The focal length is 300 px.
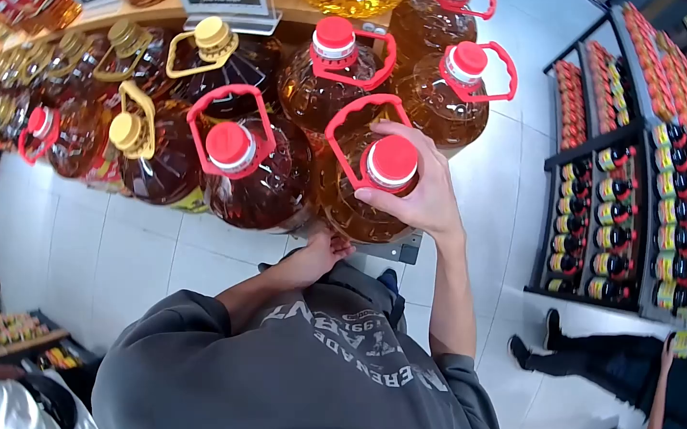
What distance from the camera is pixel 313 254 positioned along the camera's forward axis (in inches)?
18.08

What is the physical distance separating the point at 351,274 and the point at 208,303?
0.948 feet

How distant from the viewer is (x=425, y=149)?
28.7 cm

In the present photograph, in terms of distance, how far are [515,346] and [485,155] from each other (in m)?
1.139

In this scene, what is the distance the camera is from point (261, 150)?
303 millimetres

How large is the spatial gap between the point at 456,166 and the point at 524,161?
1.799 feet

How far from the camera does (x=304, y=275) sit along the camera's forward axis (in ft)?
1.462

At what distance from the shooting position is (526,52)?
5.738ft

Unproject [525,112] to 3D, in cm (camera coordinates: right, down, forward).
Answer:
(122.5, -69.0, 162.4)

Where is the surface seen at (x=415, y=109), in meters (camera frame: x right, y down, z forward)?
(0.099, -0.143, 0.377)

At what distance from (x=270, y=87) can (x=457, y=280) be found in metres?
0.391

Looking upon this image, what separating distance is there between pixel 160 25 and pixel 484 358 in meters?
1.930

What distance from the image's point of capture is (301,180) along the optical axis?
1.251 feet

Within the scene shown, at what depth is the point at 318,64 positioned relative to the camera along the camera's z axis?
31.7 centimetres

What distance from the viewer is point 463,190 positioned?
1479 millimetres

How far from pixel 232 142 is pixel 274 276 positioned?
0.236 metres

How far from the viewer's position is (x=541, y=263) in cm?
143.2

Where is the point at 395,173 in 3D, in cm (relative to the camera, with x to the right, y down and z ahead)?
(4.9, -3.9, 27.1)
